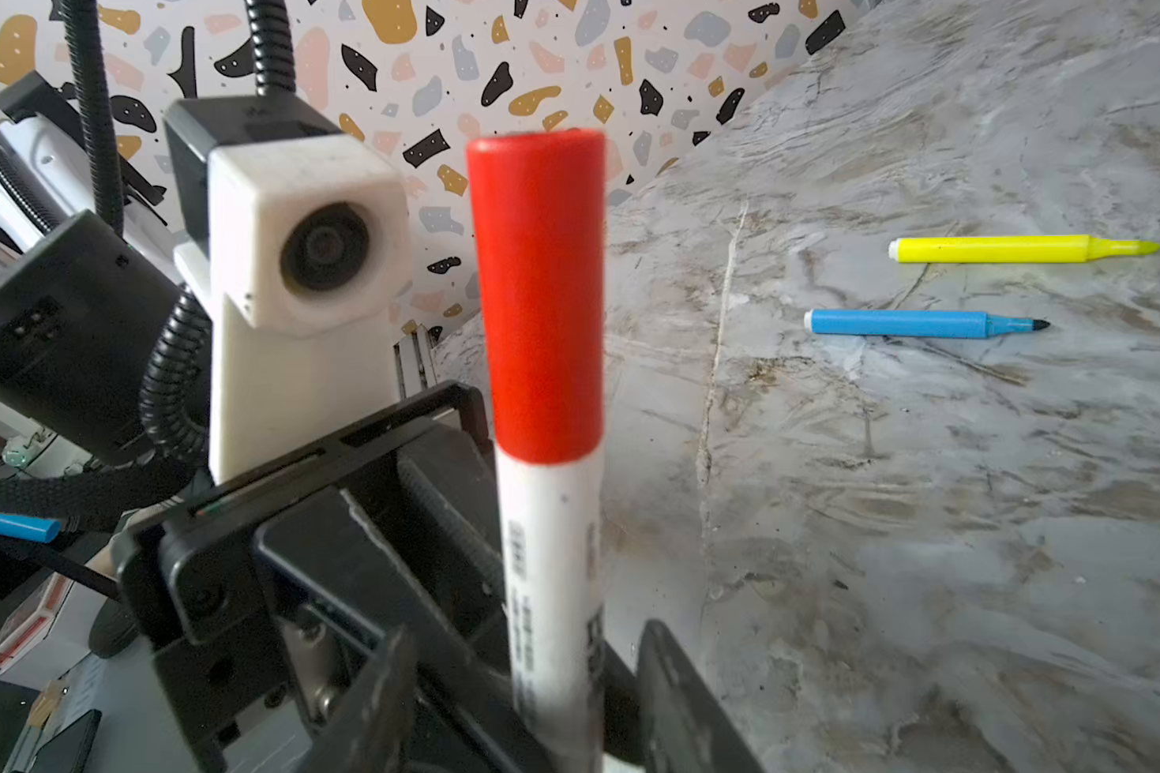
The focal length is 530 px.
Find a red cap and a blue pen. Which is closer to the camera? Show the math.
Red cap: pixel (535, 175), depth: about 5.5 cm
Blue pen: pixel (910, 323), depth: about 32.9 cm
Depths: 5.5 < 32.9
Closer: red cap
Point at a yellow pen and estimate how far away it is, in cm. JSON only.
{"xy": [941, 247], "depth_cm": 35.2}
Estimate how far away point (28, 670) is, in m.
0.599
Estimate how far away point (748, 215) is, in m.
0.501
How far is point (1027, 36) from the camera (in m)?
0.459
